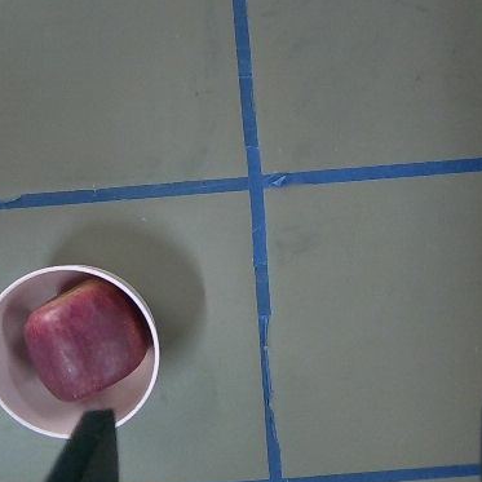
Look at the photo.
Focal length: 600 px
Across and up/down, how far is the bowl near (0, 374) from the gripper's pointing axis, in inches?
left 7.2, then down 3.2
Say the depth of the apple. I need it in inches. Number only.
15.1
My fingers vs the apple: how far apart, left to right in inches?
left 4.6
